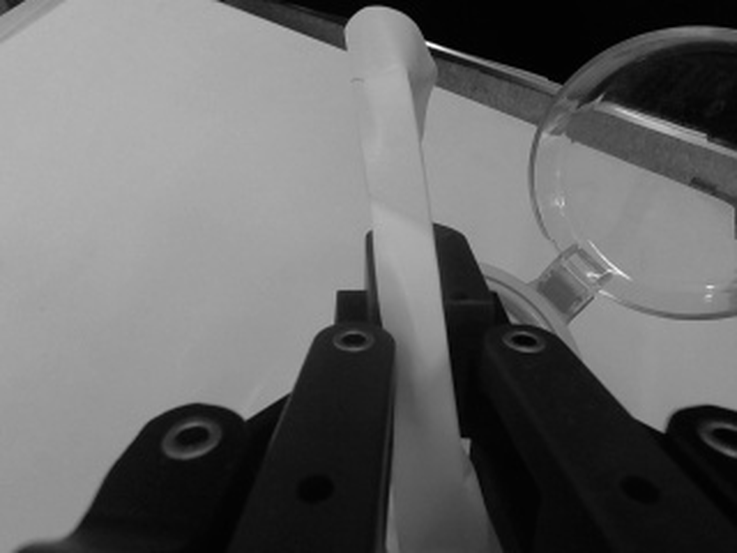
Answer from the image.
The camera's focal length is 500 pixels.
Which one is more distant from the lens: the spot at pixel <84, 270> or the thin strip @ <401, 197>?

The spot at pixel <84, 270>.

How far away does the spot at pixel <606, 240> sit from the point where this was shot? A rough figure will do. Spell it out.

Sixteen centimetres.

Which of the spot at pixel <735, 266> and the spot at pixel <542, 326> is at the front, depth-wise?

The spot at pixel <735, 266>.

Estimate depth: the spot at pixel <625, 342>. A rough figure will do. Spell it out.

Twenty-eight centimetres.

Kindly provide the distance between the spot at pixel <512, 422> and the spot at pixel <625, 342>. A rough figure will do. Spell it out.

Twenty-five centimetres.

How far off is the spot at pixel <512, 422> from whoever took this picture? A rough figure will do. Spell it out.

Seven centimetres.

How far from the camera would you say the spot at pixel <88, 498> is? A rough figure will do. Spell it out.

Twenty centimetres.

